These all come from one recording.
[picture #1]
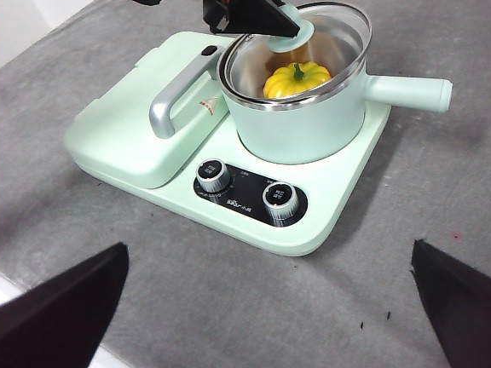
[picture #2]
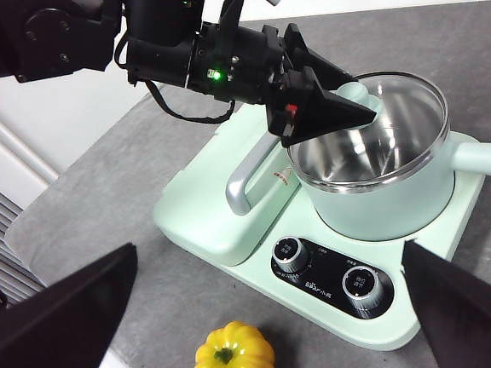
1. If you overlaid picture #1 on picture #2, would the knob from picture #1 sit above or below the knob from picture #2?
above
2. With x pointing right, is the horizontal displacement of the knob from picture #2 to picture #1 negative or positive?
negative
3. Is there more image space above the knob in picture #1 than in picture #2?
no
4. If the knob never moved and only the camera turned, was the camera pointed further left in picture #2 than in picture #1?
yes
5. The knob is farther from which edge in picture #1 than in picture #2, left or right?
right
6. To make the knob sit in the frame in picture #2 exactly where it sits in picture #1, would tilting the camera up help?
no
